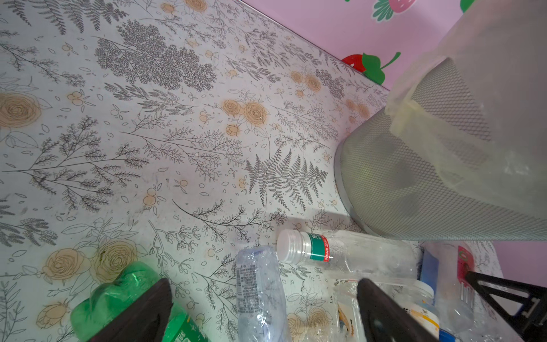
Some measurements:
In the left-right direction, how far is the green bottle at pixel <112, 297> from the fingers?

4.8 inches left

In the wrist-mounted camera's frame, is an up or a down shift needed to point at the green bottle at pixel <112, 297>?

Down

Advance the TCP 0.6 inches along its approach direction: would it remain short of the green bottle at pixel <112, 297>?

Yes

